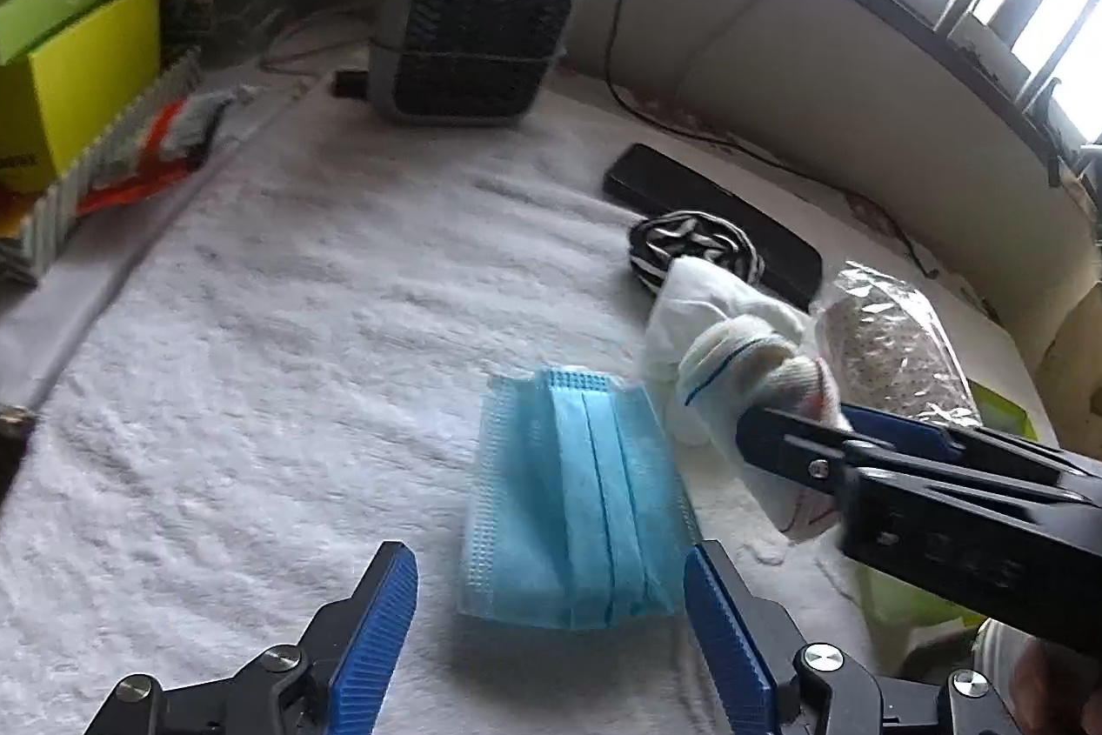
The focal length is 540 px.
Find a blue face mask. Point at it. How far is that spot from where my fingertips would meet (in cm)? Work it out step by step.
Where the fingertips would meet: pixel (545, 552), depth ≈ 13.1 cm
Blue face mask: pixel (580, 530), depth ≈ 15.3 cm
Forward = object depth - fingertip depth = 15.3 - 13.1 = 2.2 cm
Right of the fingertips ≈ 1.0 cm
Down from the fingertips ≈ -0.1 cm
Straight-line distance = √(forward² + right² + down²) = √(2.2² + 1.0² + (-0.1)²) = 2.4 cm
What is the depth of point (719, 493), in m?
0.218
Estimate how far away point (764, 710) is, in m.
0.068
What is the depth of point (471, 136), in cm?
30.5
